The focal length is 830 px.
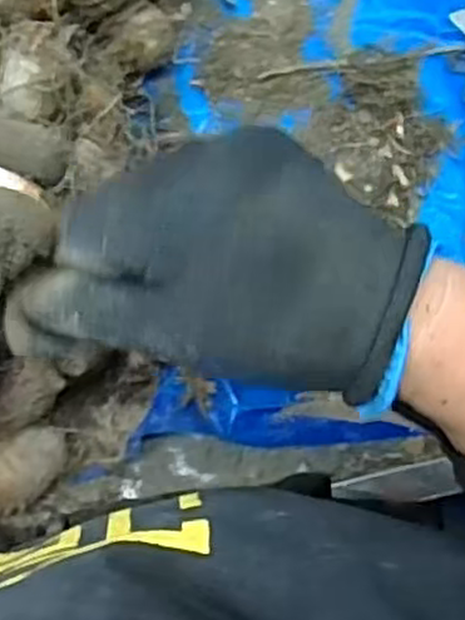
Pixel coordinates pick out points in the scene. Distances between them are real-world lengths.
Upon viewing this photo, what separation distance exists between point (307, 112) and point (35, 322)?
251mm

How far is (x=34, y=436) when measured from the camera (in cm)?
41.0

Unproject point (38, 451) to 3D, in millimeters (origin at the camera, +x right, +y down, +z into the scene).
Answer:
(-94, 69, 409)

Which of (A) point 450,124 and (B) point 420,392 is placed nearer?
(B) point 420,392

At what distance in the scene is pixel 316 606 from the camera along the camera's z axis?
0.210 meters

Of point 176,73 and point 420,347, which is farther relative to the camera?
point 176,73

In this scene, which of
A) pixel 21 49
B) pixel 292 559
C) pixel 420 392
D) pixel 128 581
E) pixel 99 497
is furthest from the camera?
pixel 99 497

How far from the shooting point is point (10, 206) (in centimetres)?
23.7

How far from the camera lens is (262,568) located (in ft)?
0.735

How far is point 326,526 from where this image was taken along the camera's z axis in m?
0.242

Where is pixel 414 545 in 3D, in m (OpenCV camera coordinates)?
(0.053, 0.069, 0.235)

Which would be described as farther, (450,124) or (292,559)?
(450,124)

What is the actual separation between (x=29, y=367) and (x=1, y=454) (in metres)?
0.044

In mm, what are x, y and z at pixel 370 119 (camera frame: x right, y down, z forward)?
(76, -105, 461)

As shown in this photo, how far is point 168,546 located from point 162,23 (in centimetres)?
29.0

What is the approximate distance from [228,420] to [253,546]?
0.192m

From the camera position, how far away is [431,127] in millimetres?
463

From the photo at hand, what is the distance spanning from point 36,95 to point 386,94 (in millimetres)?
189

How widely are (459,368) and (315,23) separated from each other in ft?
0.935

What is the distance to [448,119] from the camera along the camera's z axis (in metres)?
0.472

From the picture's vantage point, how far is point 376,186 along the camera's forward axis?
0.460 metres

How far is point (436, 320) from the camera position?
245 millimetres

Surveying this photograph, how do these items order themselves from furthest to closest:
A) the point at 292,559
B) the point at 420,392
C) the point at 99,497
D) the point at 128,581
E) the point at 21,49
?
the point at 99,497, the point at 21,49, the point at 420,392, the point at 292,559, the point at 128,581
